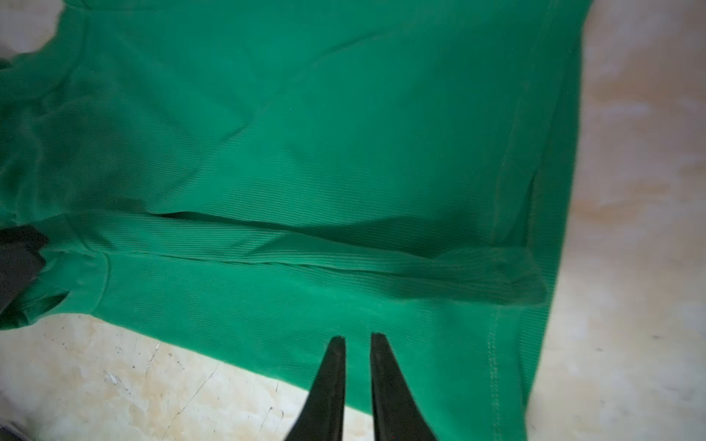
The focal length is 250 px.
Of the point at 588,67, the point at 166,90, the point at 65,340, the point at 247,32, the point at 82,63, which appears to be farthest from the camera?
the point at 65,340

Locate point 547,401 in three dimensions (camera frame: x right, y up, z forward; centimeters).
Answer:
(10.5, -9.6, 13.6)

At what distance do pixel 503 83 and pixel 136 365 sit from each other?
371 millimetres

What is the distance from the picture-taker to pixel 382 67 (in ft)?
0.432

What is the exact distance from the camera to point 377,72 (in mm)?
133

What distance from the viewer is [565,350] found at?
0.131 metres

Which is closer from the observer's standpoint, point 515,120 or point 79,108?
point 515,120

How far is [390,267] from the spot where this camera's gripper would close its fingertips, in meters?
0.052

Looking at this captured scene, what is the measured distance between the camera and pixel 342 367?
0.078 metres

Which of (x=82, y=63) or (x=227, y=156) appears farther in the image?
(x=82, y=63)

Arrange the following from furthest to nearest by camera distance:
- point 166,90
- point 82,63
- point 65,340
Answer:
1. point 65,340
2. point 82,63
3. point 166,90

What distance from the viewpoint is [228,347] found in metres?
0.193

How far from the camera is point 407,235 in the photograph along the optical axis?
137mm

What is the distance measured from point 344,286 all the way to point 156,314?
0.185 m

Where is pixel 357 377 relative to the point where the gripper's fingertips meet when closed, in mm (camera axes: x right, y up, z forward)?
(2, -50, 69)

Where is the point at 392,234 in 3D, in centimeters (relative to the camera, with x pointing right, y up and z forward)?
(2.0, -1.0, 13.9)

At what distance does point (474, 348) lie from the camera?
0.455 ft

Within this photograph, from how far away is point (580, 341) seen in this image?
128mm

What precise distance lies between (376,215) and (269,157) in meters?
0.076

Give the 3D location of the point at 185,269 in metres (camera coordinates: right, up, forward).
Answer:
(-0.135, -0.040, 0.195)

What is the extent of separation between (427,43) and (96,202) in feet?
0.927

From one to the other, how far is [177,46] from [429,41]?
0.167 m

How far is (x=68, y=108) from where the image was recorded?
0.684 feet

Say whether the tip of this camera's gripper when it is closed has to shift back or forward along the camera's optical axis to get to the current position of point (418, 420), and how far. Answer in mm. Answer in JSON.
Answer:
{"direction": "back", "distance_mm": 36}

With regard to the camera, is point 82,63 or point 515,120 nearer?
point 515,120

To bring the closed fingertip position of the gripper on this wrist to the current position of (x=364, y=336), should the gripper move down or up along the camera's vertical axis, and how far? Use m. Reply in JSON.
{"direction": "down", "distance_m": 0.021}

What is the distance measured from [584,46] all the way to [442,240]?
0.343 ft
